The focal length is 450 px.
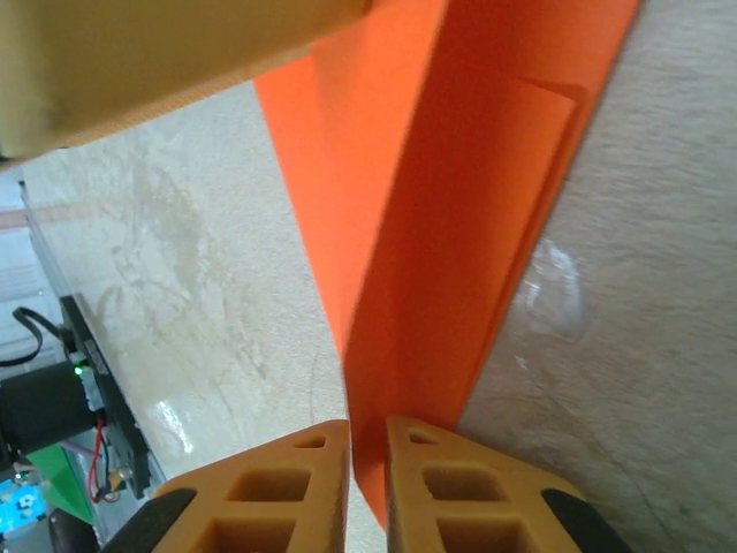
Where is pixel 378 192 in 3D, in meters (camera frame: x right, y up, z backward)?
(0.002, 0.015, -0.083)

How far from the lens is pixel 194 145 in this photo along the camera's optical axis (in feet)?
0.472

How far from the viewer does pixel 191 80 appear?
0.039m

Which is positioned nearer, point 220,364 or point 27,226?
point 220,364

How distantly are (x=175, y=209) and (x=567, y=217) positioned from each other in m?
0.147

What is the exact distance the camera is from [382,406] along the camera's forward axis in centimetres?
9.2

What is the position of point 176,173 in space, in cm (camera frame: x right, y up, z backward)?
(-6.7, 3.6, -16.0)

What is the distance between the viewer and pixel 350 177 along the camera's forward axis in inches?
3.47

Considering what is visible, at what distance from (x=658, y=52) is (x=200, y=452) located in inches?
9.20

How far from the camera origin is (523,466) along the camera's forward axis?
0.070m

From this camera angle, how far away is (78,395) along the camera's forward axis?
0.359 meters

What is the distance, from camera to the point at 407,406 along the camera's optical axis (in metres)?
0.090

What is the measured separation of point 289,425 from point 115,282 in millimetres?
191

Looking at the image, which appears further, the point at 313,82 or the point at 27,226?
the point at 27,226

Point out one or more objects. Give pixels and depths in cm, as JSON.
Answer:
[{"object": "paper", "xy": [461, 230], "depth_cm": 7.2}, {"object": "table", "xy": [645, 347], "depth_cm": 5.7}]

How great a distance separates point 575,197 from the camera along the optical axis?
0.194ft

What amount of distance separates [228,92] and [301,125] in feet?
0.117

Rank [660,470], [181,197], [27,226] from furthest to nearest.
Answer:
[27,226] > [181,197] > [660,470]
